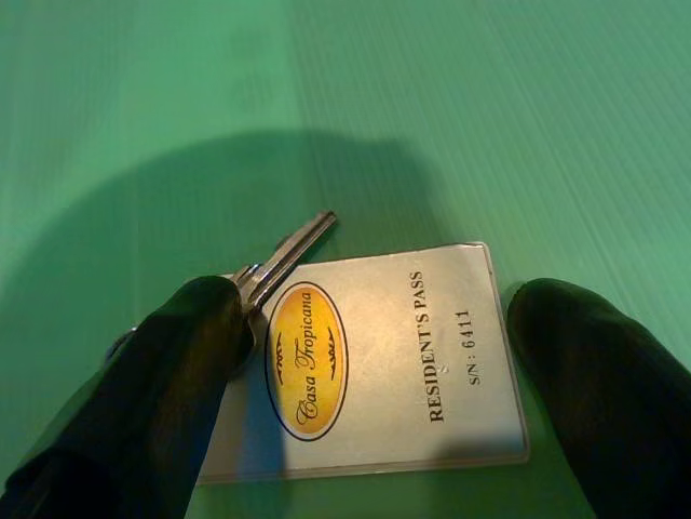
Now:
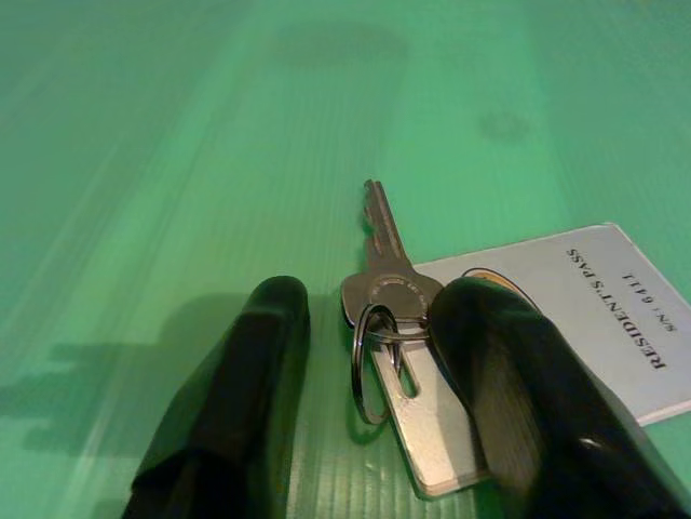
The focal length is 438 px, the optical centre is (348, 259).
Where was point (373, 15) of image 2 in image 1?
out of view
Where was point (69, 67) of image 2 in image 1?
out of view
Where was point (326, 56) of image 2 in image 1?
out of view
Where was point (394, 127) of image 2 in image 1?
out of view
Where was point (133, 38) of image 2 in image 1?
out of view
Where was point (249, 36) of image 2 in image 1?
out of view
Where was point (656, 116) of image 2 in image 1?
out of view
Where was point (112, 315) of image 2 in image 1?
out of view
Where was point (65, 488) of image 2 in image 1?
out of view
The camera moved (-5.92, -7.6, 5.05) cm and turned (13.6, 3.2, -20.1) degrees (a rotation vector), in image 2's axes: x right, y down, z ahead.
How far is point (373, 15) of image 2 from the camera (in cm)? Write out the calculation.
Match in image 1: out of view, so can't triangulate
Depth by eye ≈ 20.9 cm
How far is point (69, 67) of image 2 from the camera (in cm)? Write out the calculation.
Match in image 1: out of view, so can't triangulate
Depth by eye ≈ 18.3 cm
